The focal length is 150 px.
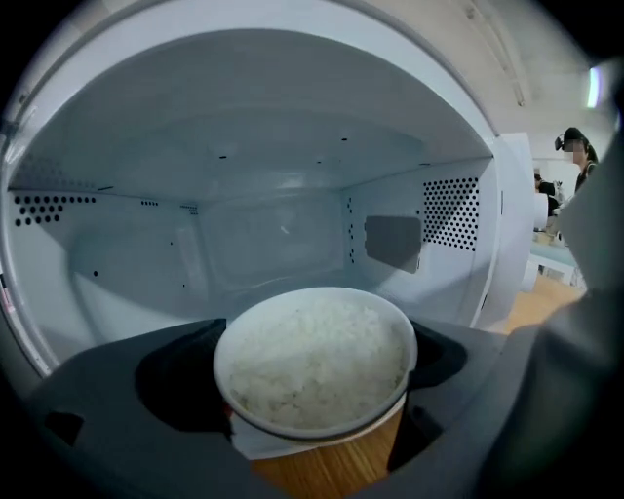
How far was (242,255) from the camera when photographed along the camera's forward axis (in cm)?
26.7

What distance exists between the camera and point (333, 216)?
0.307m

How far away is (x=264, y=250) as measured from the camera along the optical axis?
0.280m

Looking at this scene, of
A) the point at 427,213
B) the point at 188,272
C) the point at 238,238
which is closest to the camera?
the point at 427,213

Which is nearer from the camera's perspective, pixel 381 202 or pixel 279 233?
pixel 381 202

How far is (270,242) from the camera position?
28.1 cm

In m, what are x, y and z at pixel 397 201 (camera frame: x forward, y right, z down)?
(0.174, 0.111, -0.062)

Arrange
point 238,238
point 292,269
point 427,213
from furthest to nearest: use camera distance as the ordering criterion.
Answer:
point 292,269 → point 238,238 → point 427,213

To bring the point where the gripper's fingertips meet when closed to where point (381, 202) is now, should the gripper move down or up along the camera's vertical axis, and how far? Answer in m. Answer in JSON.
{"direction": "up", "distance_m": 0.122}

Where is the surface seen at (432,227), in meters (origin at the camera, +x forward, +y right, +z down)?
(0.134, 0.130, -0.023)

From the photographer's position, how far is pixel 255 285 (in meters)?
0.285

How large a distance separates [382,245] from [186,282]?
0.307 metres

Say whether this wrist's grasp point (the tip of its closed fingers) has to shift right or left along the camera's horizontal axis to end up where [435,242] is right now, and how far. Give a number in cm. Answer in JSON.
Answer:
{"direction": "right", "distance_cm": 12.6}

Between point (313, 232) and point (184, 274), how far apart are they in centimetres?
24.2

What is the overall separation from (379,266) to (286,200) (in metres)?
0.206

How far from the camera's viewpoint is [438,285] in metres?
0.133

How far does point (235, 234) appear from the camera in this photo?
0.838ft

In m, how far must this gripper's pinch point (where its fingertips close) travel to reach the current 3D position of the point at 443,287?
0.135

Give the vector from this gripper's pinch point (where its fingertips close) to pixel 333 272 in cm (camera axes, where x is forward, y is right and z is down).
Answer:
(22.1, 4.0, 0.2)

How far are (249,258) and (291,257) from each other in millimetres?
84

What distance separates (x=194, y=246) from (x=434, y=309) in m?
0.358

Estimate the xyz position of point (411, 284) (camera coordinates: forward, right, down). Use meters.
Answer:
(0.170, 0.130, 0.047)

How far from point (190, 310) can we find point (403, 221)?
316 millimetres

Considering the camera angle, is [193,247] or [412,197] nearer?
[412,197]

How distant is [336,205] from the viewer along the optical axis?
0.302 m

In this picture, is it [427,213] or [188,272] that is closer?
[427,213]

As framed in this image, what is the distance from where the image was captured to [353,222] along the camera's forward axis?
280 mm
